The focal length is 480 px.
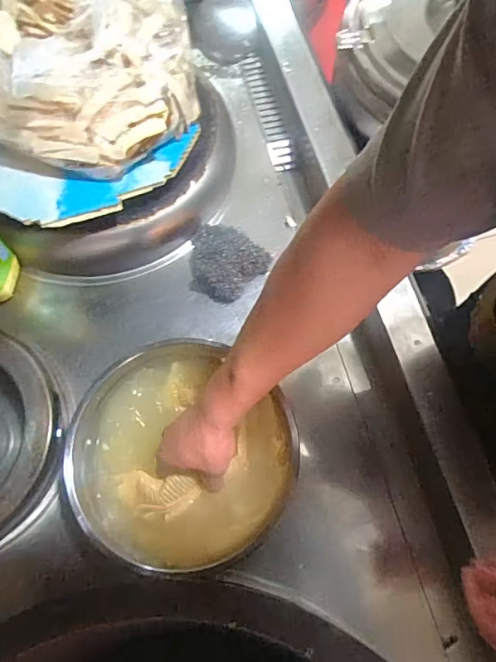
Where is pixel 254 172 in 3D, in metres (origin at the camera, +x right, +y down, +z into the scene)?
(0.011, -0.269, 0.807)

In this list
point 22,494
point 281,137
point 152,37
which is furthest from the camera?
point 281,137

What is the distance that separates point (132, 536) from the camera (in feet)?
1.807

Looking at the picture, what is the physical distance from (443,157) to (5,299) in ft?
2.237

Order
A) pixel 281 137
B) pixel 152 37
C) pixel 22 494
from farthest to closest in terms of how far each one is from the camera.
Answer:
pixel 281 137 → pixel 152 37 → pixel 22 494

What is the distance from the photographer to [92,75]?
0.629 m

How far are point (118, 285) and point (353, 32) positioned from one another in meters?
0.532

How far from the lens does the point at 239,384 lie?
462 millimetres

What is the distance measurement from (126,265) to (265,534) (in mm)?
448

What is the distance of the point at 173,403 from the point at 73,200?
12.43 inches

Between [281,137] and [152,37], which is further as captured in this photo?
[281,137]

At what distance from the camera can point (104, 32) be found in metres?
0.670

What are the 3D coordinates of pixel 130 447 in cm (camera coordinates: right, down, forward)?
(-15.1, 15.0, 61.5)

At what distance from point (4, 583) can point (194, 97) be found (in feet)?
2.338

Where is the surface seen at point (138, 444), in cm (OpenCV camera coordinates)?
(-14.1, 14.7, 61.8)

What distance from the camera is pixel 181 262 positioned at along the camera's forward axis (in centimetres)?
76.1

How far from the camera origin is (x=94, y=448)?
60.4 cm

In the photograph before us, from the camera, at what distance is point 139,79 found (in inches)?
25.24

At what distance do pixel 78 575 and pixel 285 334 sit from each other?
1.479 ft

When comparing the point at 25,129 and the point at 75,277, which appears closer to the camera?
the point at 25,129

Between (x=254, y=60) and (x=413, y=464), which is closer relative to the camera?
(x=413, y=464)

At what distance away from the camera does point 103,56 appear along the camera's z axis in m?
0.640

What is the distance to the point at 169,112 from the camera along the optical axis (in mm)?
659
